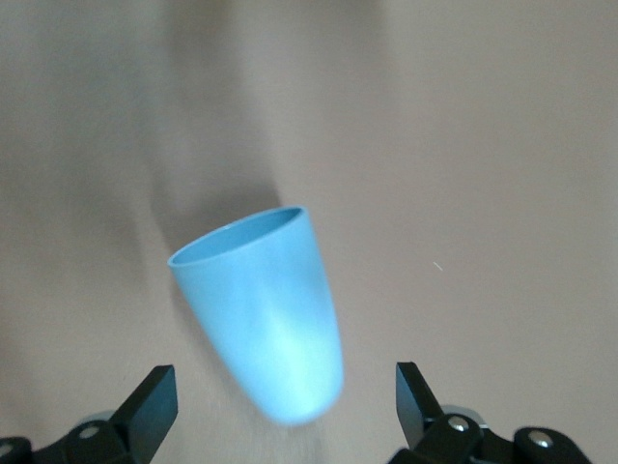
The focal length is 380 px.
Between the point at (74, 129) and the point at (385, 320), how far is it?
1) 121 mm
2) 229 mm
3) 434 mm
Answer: 2)
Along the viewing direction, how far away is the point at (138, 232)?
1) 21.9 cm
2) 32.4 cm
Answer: 1)
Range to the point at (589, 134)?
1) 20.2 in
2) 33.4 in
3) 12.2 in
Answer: 3)
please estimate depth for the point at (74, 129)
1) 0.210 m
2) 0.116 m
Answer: 1)
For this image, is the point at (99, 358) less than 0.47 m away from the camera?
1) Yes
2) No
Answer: 1)
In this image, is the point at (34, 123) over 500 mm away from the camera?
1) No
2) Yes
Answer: 1)
